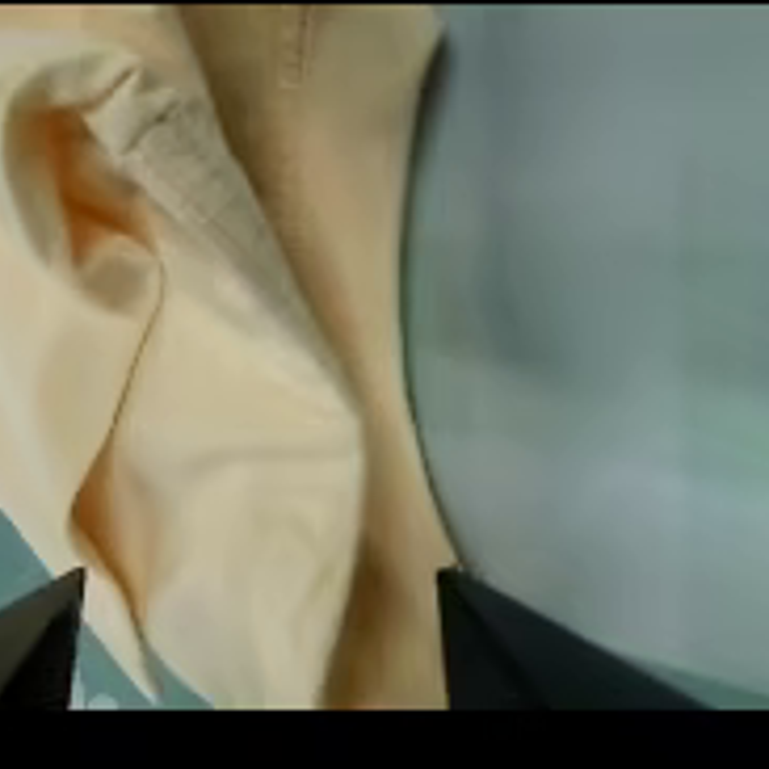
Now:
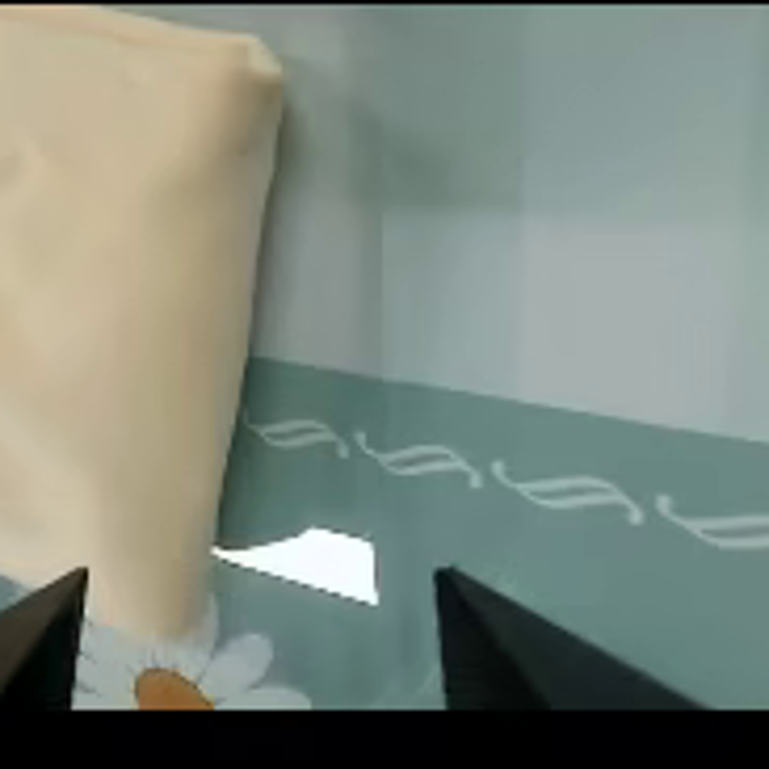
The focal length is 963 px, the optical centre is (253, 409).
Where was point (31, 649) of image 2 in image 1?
on the gripper
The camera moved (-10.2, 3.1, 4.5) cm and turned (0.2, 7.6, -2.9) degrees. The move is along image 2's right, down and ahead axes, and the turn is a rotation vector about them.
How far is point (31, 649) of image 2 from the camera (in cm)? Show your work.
Match in image 1: it moves with the camera, so can't triangulate
Depth by eye ≈ 15.7 cm
